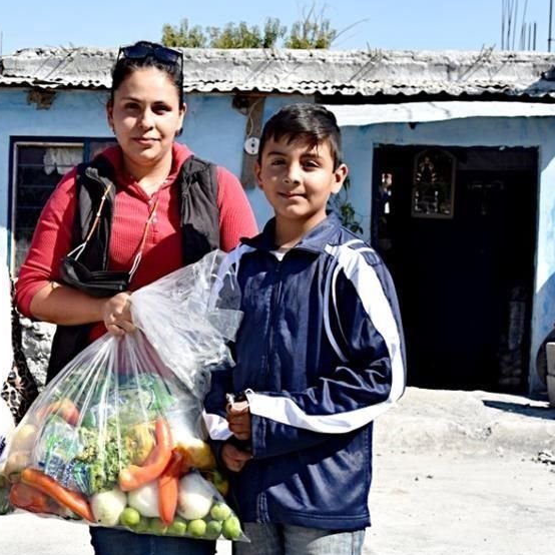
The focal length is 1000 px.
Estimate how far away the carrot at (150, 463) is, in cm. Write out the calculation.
Edges: (168, 425), (122, 491)
Real size ≈ 16.7 cm
Apparent size = √((168 − 122)² + (491 − 425)²) = 80 px
Distance from the camera = focal length × real size ÷ apparent size = 1000 × 16.7 ÷ 80 = 208.8 cm
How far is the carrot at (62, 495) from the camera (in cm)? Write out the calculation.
Edges: (21, 473), (93, 516)
Real size ≈ 17.7 cm
Apparent size = √((93 − 21)² + (516 − 473)²) = 84 px
Distance from the camera = focal length × real size ÷ apparent size = 1000 × 17.7 ÷ 84 = 210.7 cm
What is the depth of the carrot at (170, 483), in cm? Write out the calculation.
Edges: (175, 450), (164, 524)
Real size ≈ 15.7 cm
Apparent size = √((175 − 164)² + (524 − 450)²) = 75 px
Distance from the camera = focal length × real size ÷ apparent size = 1000 × 15.7 ÷ 75 = 209.3 cm
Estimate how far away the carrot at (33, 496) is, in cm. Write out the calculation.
Edges: (10, 491), (51, 508)
Real size ≈ 9.8 cm
Apparent size = √((51 − 10)² + (508 − 491)²) = 44 px
Distance from the camera = focal length × real size ÷ apparent size = 1000 × 9.8 ÷ 44 = 222.7 cm
